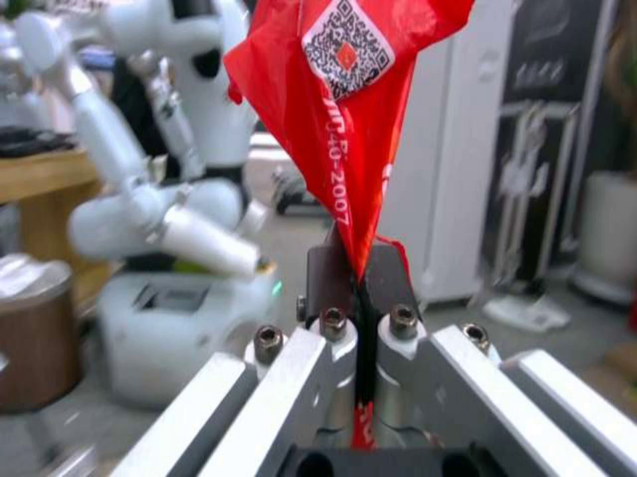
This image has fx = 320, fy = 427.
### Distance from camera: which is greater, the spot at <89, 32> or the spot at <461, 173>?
Probably the spot at <461, 173>.

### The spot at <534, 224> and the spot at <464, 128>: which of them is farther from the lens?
That's the spot at <534, 224>.

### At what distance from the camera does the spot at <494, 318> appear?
The camera is 1.45 m from the spot at <494, 318>.

